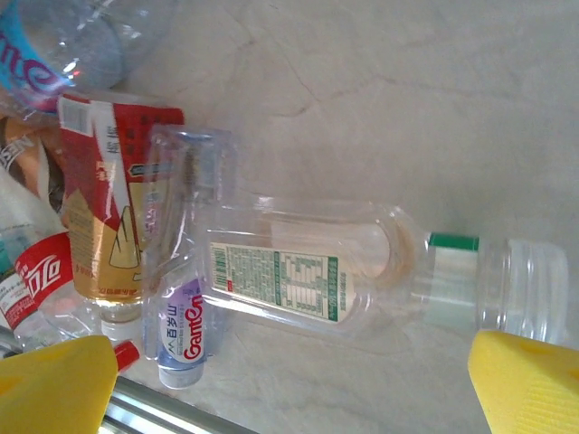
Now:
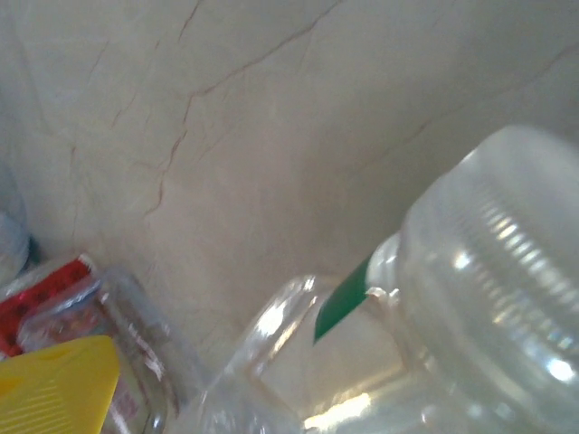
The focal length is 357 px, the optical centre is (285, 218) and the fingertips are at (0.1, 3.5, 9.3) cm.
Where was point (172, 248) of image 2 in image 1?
[276, 145]
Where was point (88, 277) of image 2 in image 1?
[184, 125]
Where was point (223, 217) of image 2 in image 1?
[338, 149]
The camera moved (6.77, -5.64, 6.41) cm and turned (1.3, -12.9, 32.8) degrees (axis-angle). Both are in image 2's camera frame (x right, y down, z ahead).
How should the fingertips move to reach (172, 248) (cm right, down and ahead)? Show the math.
Same point in image 1: (276, 145)
Lens distortion: small
With the camera's turn undone = (276, 145) rotated by (-1.3, 12.9, -32.8) degrees = (316, 147)
Parallax in x = 316 - 172 = 144 px
Pixels from centre = 316 - 285 = 31 px
Depth = (focal length * move right - pixels from centre * move ahead) / parallax = (357 * 6.77 - 31 * 6.41) / 144 = (2416.89 - 198.71) / 144 = 2218.18 / 144 = 15.4 cm
Right of the camera = (x - centre x) * depth / focal length = (172 - 285) * 15.4 / 357 = -4.9 cm
Down from the camera = (y - centre y) * depth / focal length = (248 - 218) * 15.4 / 357 = 1.3 cm
Offset = (right, down, depth) - fingertips = (-4.9, 1.3, 15.4) - (0.1, 3.5, 9.3) = (-5.0, -2.2, 6.1) cm
Between the fingers? no
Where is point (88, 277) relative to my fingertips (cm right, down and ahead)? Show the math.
Same point in image 1: (184, 125)
Lens distortion: small
With the camera's turn undone = (184, 125) rotated by (-1.3, 12.9, -32.8) degrees = (233, 182)
Parallax in x = 233 - 88 = 145 px
Pixels from centre = 233 - 285 = -52 px
Depth = (focal length * move right - pixels from centre * move ahead) / parallax = (357 * 6.77 - (-52) * 6.41) / 145 = (2416.89 - (-333.32)) / 145 = 2750.21 / 145 = 19.0 cm
Right of the camera = (x - centre x) * depth / focal length = (88 - 285) * 19.0 / 357 = -10.5 cm
Down from the camera = (y - centre y) * depth / focal length = (277 - 218) * 19.0 / 357 = 3.1 cm
Offset = (right, down, depth) - fingertips = (-10.5, 3.1, 19.0) - (0.1, 3.5, 9.3) = (-10.6, -0.4, 9.7) cm
Between the fingers? no
